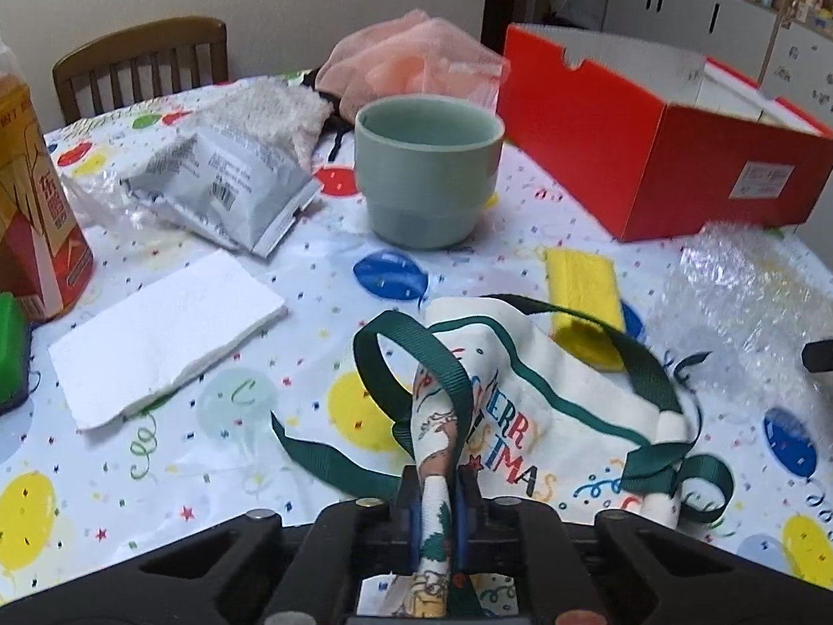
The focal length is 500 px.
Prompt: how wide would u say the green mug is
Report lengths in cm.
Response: 8.2 cm

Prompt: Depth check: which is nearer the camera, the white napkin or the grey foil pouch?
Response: The white napkin

